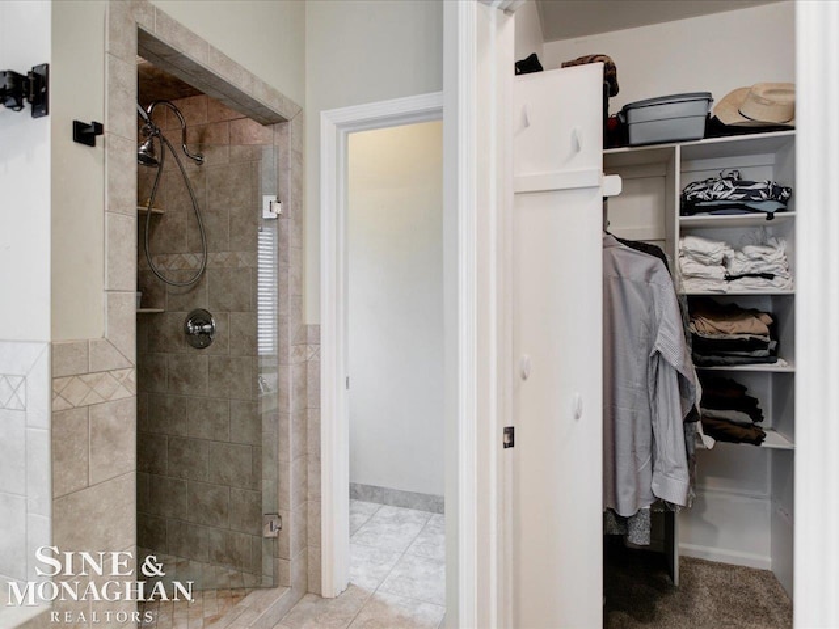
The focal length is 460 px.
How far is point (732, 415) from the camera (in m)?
2.172
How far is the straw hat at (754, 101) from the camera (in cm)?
203.5
